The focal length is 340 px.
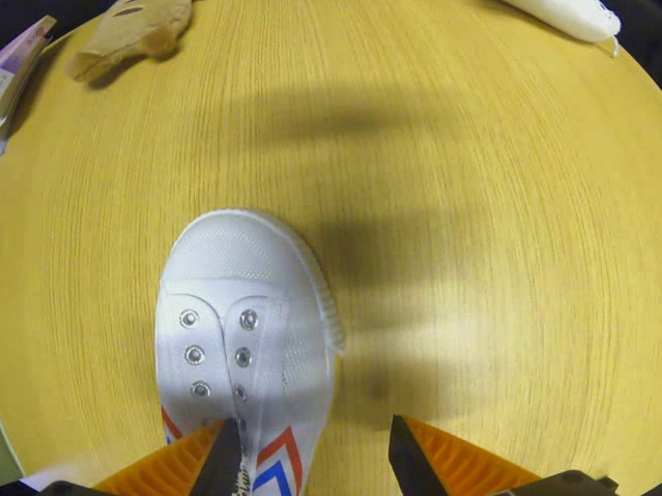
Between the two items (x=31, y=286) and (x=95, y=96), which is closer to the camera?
(x=31, y=286)

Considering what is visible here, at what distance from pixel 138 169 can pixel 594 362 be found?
0.323 metres

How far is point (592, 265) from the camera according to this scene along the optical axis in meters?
0.150

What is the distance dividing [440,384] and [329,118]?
18.1 cm

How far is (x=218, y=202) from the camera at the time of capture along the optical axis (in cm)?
19.2

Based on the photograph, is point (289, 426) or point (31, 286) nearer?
point (289, 426)

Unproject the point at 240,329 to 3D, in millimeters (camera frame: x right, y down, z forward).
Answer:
(-39, 40, 139)

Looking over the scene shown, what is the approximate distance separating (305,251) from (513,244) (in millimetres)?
108

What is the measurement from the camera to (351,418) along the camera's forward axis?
0.507 feet

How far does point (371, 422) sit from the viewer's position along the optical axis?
15.2 centimetres

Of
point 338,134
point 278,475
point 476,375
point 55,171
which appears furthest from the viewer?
point 55,171

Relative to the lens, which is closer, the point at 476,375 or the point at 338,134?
the point at 476,375

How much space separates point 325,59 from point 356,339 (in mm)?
211

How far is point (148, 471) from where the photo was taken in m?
0.079

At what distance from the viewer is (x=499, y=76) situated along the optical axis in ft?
0.603

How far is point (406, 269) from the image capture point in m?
0.166

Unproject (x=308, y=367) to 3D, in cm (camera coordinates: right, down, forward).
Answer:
(-1.0, 6.0, 14.1)

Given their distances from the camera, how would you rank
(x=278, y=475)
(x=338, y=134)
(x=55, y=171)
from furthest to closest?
1. (x=55, y=171)
2. (x=338, y=134)
3. (x=278, y=475)

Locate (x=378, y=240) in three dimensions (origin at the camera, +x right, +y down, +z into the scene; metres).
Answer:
(0.024, -0.005, 0.171)

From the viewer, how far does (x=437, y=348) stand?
15.5 cm

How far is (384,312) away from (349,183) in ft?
0.260

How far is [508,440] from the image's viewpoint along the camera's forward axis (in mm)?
138

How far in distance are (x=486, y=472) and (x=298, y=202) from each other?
16.7cm
